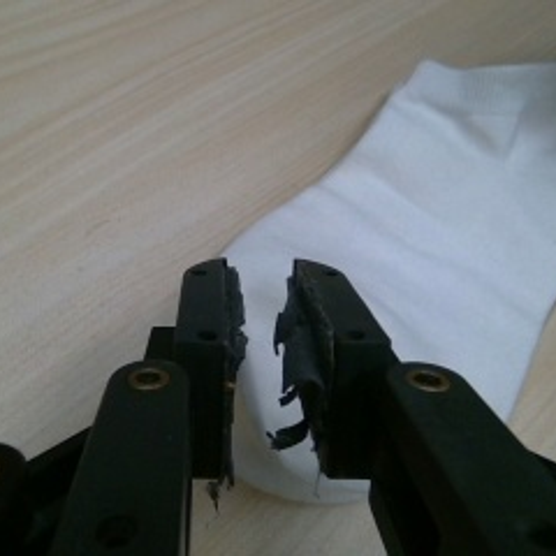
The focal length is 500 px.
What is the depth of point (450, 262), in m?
0.16
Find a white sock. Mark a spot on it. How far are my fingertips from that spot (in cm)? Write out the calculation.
Where the fingertips would meet: at (263, 306), depth ~ 11.2 cm
White sock: at (457, 214), depth ~ 17.2 cm
Forward = object depth - fingertip depth = 17.2 - 11.2 = 6.0 cm
Right of the fingertips ~ 7.3 cm
Down from the fingertips ~ -2.8 cm
Total distance = sqrt(forward**2 + right**2 + down**2) = sqrt(6.0**2 + 7.3**2 + (-2.8)**2) = 9.9 cm
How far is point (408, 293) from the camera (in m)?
0.15
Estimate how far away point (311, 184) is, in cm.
17.4
